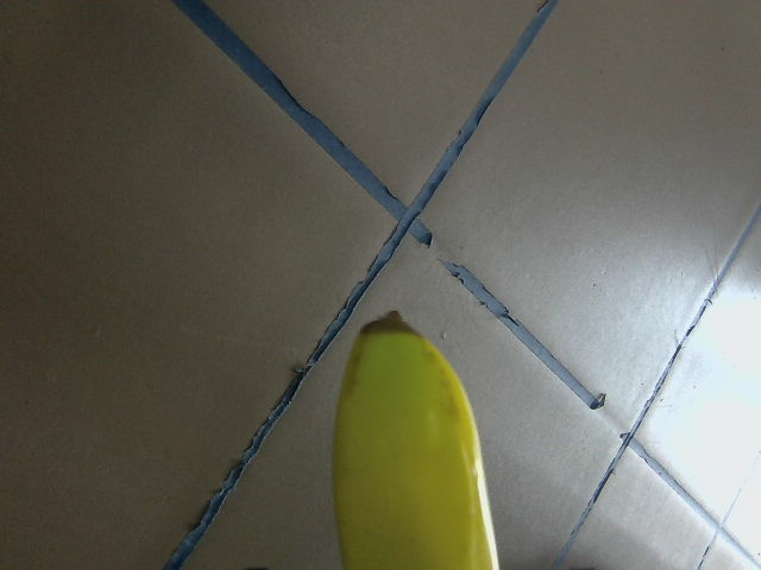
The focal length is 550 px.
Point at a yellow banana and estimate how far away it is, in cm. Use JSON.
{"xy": [408, 468], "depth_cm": 11.6}
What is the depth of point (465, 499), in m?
0.116
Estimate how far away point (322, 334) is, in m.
0.323
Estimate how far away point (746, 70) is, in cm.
52.4
